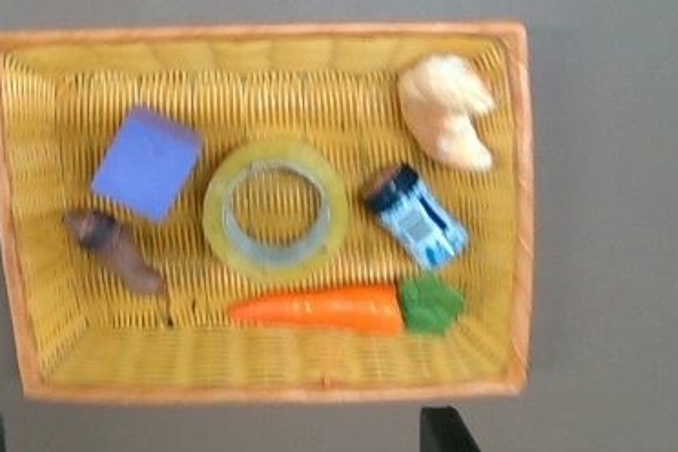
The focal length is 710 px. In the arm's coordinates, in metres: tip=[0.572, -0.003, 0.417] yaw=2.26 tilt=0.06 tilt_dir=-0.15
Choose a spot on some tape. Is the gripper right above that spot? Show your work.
Tape: at (267, 208)
Spot straight below the gripper: (266, 159)
Error right in the image ≈ 0.000 m
Error up in the image ≈ -0.043 m
Image right, in the arm's axes = (cos(yaw), sin(yaw)) = (cos(2.26), sin(2.26)) = (-0.636, 0.772)
Image up, in the arm's axes = (-sin(yaw), cos(yaw)) = (-0.772, -0.636)
Move = error right * image right + error up * image up = 0.000 * (-0.636, 0.772) + (-0.043) * (-0.772, -0.636) = (0.033, 0.027) m
Goal = tip + move = (0.572, -0.003) + (0.033, 0.027) = (0.605, 0.024) m
Length of the move = sqrt(0.033^2 + 0.027^2) = 0.043 m
Lined up (within 0.02 m)? 0.043 >= 0.02, so no
